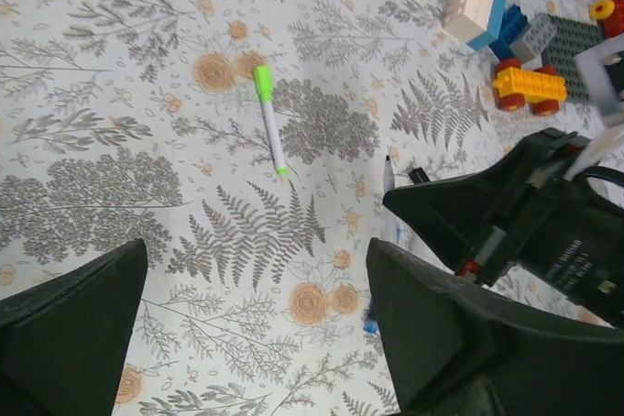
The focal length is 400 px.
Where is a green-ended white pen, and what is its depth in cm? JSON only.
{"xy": [264, 83], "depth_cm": 38.0}
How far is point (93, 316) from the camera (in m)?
0.102
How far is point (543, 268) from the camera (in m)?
0.225
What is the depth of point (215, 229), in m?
0.356
